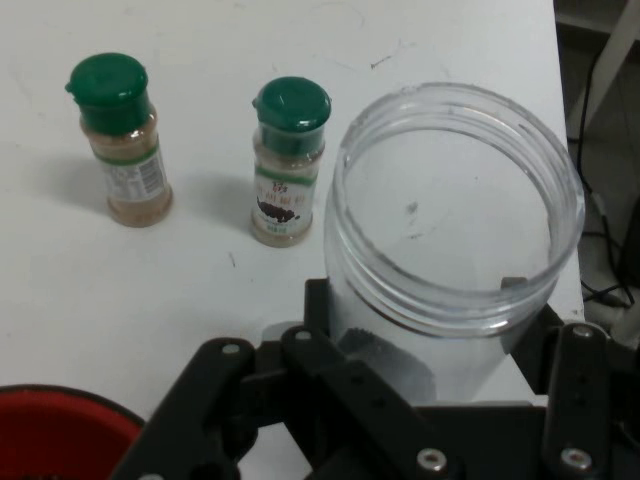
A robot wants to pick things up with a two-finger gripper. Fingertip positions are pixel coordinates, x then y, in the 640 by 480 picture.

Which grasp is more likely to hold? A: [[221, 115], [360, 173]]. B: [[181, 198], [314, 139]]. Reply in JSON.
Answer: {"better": "A", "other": "finger_hits_object"}

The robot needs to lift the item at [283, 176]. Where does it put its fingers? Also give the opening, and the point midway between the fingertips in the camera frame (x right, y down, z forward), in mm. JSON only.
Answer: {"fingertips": [[231, 140], [348, 147]], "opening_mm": 61, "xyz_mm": [-16, -50, 316]}

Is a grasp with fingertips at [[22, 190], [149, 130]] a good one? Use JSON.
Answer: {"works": false, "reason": "finger_hits_object"}

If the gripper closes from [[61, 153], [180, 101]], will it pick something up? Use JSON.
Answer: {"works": true}

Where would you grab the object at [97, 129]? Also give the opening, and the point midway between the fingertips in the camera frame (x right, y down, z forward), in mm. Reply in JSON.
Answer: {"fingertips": [[55, 133], [177, 111]], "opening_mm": 62, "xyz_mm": [-105, -61, 317]}

